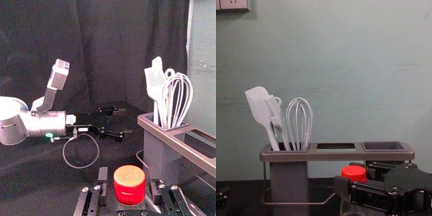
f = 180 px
Between the red cap located at (129, 185) and the spot at pixel (13, 107), how far is it? Round it. Use a full sentence. The 3D distance between the spot at pixel (13, 107) and the red cap located at (129, 185) comes to 33 centimetres.
Nearer to camera: the red cap located at (129, 185), or the spot at pixel (121, 20)? Use a full sentence. Of the red cap located at (129, 185) and the spot at pixel (121, 20), the lower depth value goes to the red cap located at (129, 185).
Give the depth of the spot at pixel (21, 184) relative to the camera. Round it. Use a full sentence. The distance between the lens and the spot at pixel (21, 184) is 39 centimetres.
What's nearer the camera in this picture, the spot at pixel (33, 159) or the spot at pixel (13, 107)? Use a full sentence. Looking at the spot at pixel (33, 159) and the spot at pixel (13, 107), the camera sits closer to the spot at pixel (13, 107).
Guess how far the spot at pixel (27, 25) is from the lens. Round it. Use a full sentence. The estimated depth of the spot at pixel (27, 25) from the camera is 69 centimetres.
Between the spot at pixel (121, 20) and the spot at pixel (21, 184), how far is it? Round it. Use a full sentence. The distance separating the spot at pixel (21, 184) and the spot at pixel (121, 20) is roughly 71 centimetres.
Is the spot at pixel (94, 78) less than 60 centimetres from the camera? nope
How far away from the viewer does the spot at pixel (196, 100) sit? Round it. Use a full sentence. Seen from the camera, the spot at pixel (196, 100) lies at a depth of 85 centimetres.
